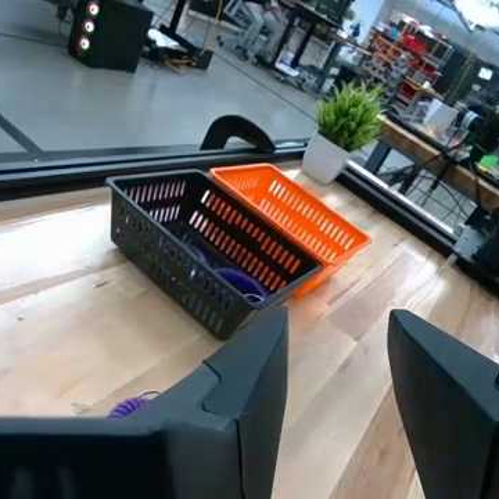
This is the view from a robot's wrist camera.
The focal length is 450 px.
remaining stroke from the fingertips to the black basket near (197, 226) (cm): 31.8
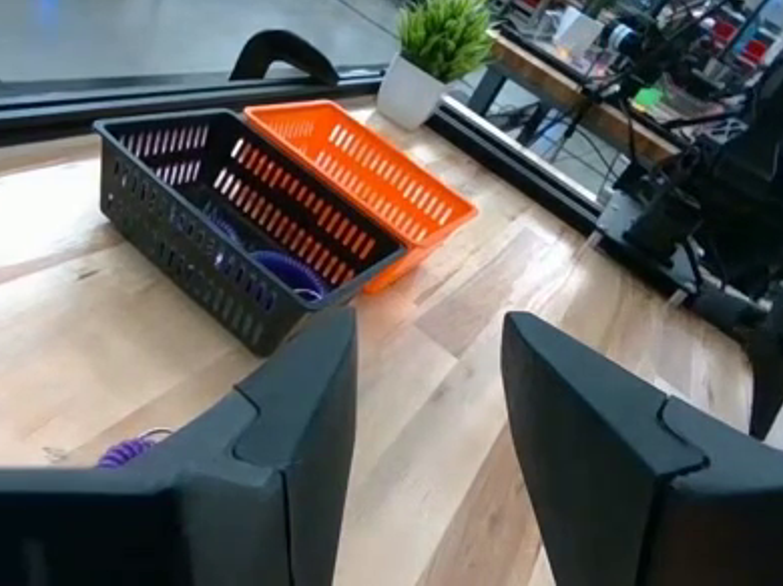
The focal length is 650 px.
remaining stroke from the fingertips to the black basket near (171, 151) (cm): 29.1
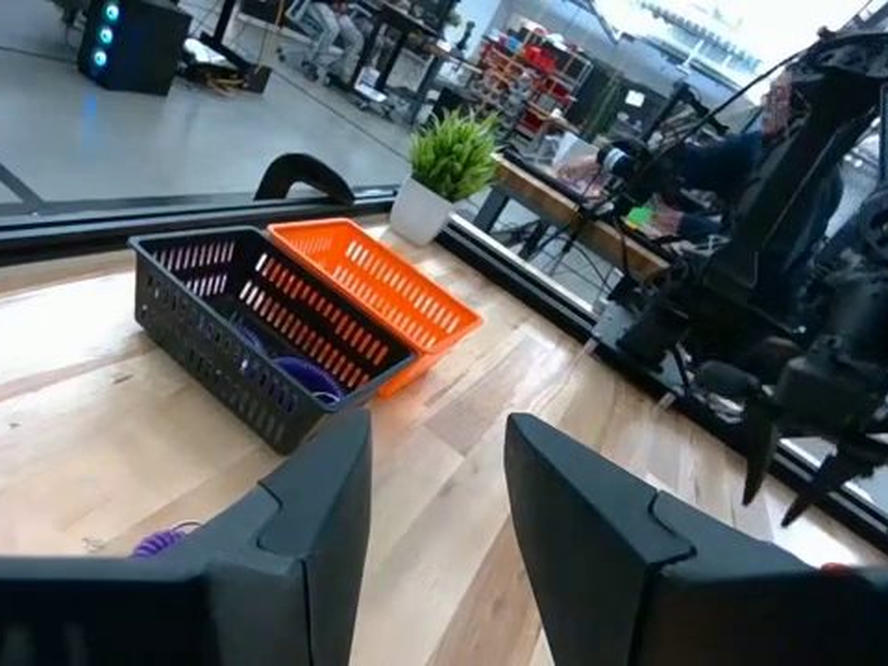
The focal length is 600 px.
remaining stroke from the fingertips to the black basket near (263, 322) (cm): 30.9
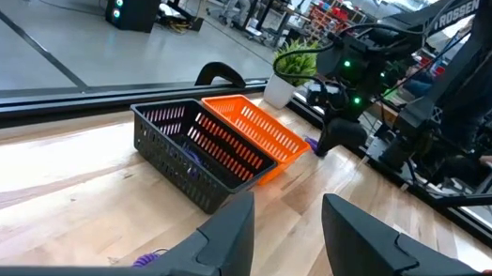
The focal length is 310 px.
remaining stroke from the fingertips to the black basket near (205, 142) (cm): 31.2
